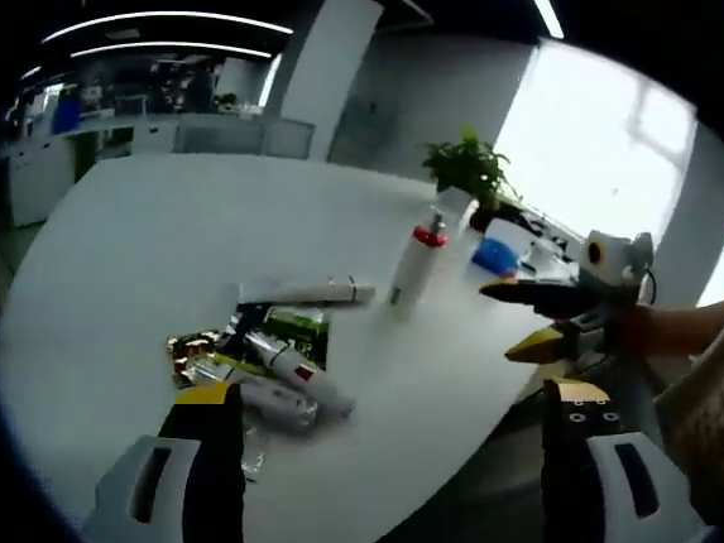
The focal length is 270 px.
From the camera, how far is the green sachet at (291, 327)? Somewhere near 30.0 cm.
Could you estimate how far the white pump bottle at (417, 260) is from the camera? 33.5 cm or so.
Let me know the depth of the potted plant at (465, 168). Roughly 90.8 cm.
Tell me how far into the scene the long white tube at (307, 292) sits, measured from the camera. I'd estimate 34.3 cm.
What is the Euclidean distance between the gold sachet at (193, 351) and the white pump bottle at (417, 260)? Estimated: 28.4 cm.
